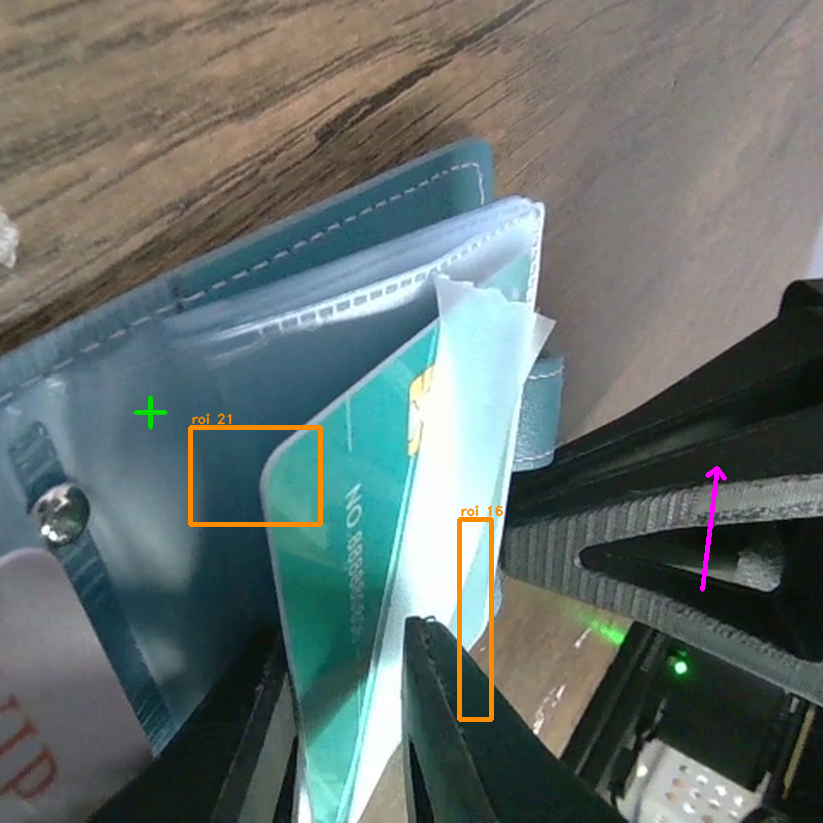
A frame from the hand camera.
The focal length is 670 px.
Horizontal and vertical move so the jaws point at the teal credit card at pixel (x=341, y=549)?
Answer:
Left 0.1 centimeters and up 2.5 centimeters
